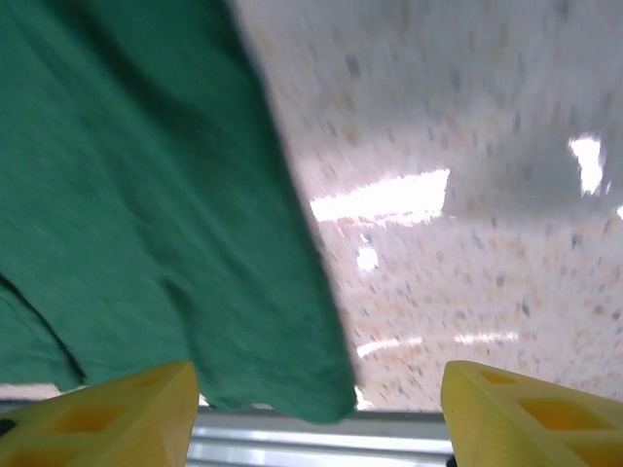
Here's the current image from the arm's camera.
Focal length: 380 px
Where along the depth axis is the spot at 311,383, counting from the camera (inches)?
It's about 7.1 in away.
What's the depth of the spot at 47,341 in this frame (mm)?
Maybe 238 mm.
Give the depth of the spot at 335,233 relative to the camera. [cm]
Around 13.8 cm.
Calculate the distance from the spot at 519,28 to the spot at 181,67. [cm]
About 9.5 cm apart.
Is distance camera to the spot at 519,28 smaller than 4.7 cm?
No
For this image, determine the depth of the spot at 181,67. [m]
Roughly 0.118 m.
